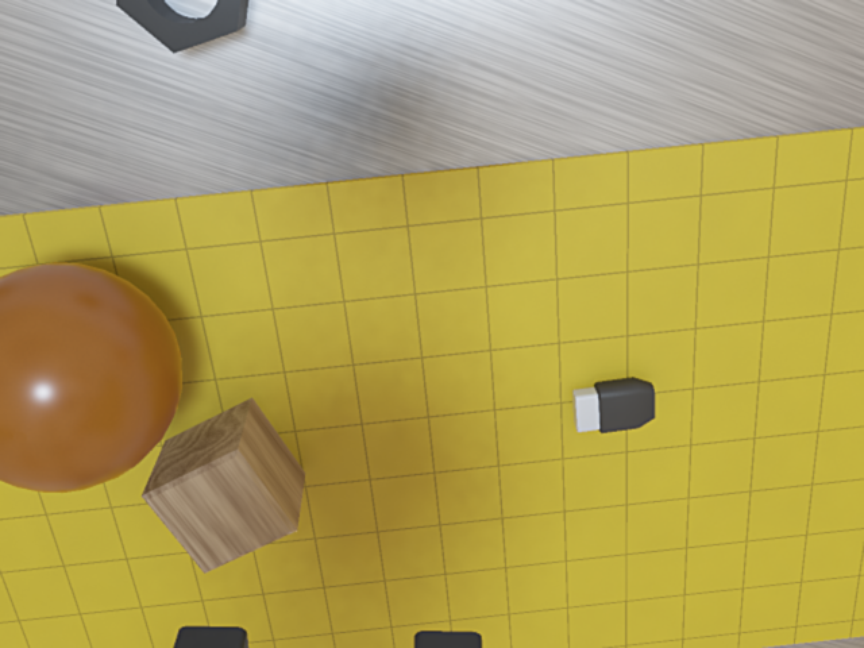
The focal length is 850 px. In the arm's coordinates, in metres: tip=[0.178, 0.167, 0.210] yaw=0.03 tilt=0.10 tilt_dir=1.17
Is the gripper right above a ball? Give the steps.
Ball: at (81, 377)
Spot straight below the gripper: (358, 262)
Gap right in the image ~ -0.070 m
Gap up in the image ~ -0.011 m
Image right, in the arm's axes = (cos(yaw), sin(yaw)) = (cos(0.03), sin(0.03)) = (1.000, 0.030)
Image up, in the arm's axes = (-sin(yaw), cos(yaw)) = (-0.030, 1.000)
Move = gap right * image right + gap up * image up = -0.070 * (1.000, 0.030) + (-0.011) * (-0.030, 1.000) = (-0.070, -0.013) m
Target = tip + move = (0.178, 0.167) + (-0.070, -0.013) = (0.108, 0.154) m
Length of the move = sqrt((-0.070)**2 + (-0.013)**2) = 0.071 m
Lined up (within 0.02 m)? 0.071 >= 0.02, so no
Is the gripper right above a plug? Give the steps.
Plug: at (614, 405)
Spot straight below the gripper: (358, 262)
Gap right in the image ~ 0.088 m
Gap up in the image ~ -0.047 m
Image right, in the arm's axes = (cos(yaw), sin(yaw)) = (cos(0.03), sin(0.03)) = (1.000, 0.030)
Image up, in the arm's axes = (-sin(yaw), cos(yaw)) = (-0.030, 1.000)
Move = gap right * image right + gap up * image up = 0.088 * (1.000, 0.030) + (-0.047) * (-0.030, 1.000) = (0.089, -0.044) m
Target = tip + move = (0.178, 0.167) + (0.089, -0.044) = (0.267, 0.123) m
Length of the move = sqrt(0.089**2 + (-0.044)**2) = 0.099 m
Lined up (within 0.02 m)? 0.099 >= 0.02, so no
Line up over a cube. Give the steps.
Cube: at (227, 486)
Spot straight below the gripper: (358, 262)
Gap right in the image ~ -0.040 m
Gap up in the image ~ -0.062 m
Image right, in the arm's axes = (cos(yaw), sin(yaw)) = (cos(0.03), sin(0.03)) = (1.000, 0.030)
Image up, in the arm's axes = (-sin(yaw), cos(yaw)) = (-0.030, 1.000)
Move = gap right * image right + gap up * image up = -0.040 * (1.000, 0.030) + (-0.062) * (-0.030, 1.000) = (-0.038, -0.063) m
Target = tip + move = (0.178, 0.167) + (-0.038, -0.063) = (0.140, 0.104) m
Length of the move = sqrt((-0.038)**2 + (-0.063)**2) = 0.074 m
Lined up to begin with (within 0.02 m)? 0.074 >= 0.02, so no
